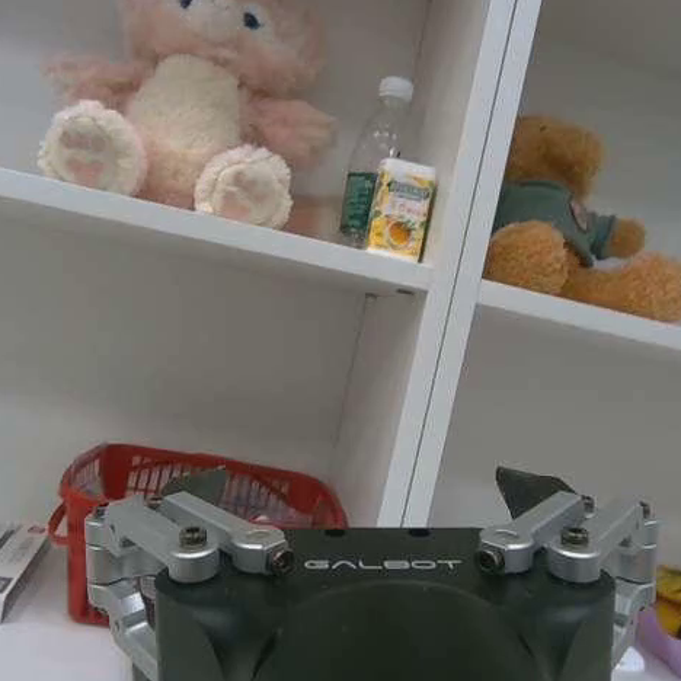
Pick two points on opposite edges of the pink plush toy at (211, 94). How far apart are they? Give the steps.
Real span ≈ 23.5 cm
Edge pixels: (61, 61), (333, 122)
Apparent span = √((333 - 61)² + (122 - 61)²) = 279 px
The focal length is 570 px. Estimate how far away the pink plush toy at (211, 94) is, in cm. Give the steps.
Distance = focal length × real span / apparent span = 570 × 23.5 / 279 = 48.0 cm
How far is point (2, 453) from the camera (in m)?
0.61
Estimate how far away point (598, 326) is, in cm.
44.3
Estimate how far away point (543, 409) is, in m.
0.70
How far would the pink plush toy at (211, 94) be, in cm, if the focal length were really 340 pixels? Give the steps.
Distance = focal length × real span / apparent span = 340 × 23.5 / 279 = 28.6 cm
